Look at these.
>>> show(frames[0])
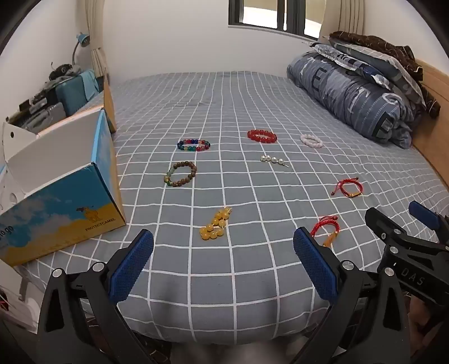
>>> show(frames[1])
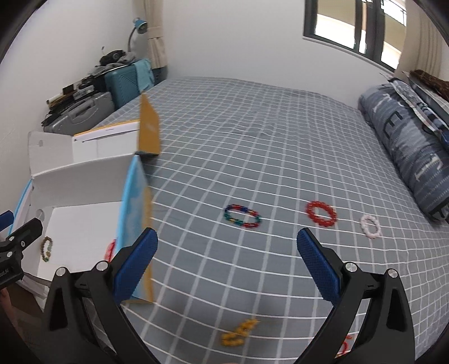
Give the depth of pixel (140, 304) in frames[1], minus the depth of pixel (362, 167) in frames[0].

-154 mm.

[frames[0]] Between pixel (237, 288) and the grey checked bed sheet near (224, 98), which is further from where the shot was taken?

The grey checked bed sheet near (224, 98).

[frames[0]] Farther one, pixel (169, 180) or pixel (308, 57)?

Pixel (308, 57).

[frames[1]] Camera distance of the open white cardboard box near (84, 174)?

Approximately 263 mm.

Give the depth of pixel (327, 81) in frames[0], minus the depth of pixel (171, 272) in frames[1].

409 mm.

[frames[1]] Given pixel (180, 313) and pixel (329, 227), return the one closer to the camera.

Pixel (180, 313).

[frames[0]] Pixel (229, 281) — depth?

Approximately 171 mm.

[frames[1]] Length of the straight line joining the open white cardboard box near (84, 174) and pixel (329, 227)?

Approximately 529 mm.

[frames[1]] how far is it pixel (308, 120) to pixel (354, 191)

Approximately 465 mm.

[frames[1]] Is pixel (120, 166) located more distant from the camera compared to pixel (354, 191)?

No.

